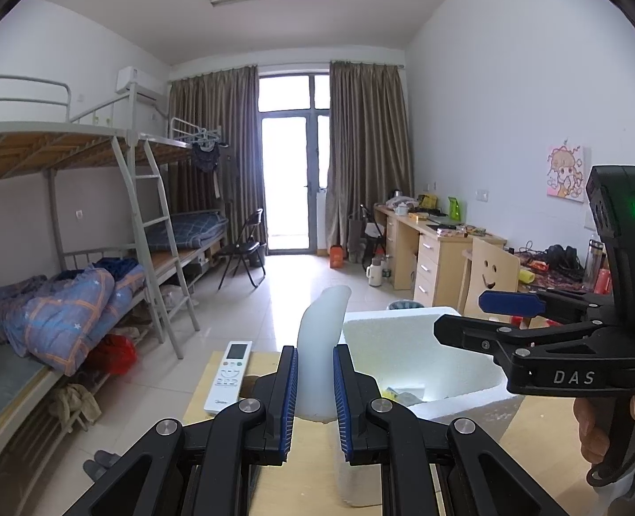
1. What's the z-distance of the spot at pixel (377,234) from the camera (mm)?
I'd estimate 2996mm.
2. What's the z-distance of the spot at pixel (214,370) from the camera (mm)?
I'd estimate 436mm.
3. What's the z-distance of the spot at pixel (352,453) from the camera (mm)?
I'd estimate 61mm.
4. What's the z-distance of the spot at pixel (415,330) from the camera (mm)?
I'd estimate 316mm.
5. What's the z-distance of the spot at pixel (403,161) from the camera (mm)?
I'd estimate 3369mm.
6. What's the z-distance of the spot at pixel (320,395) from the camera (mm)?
I'd estimate 108mm.
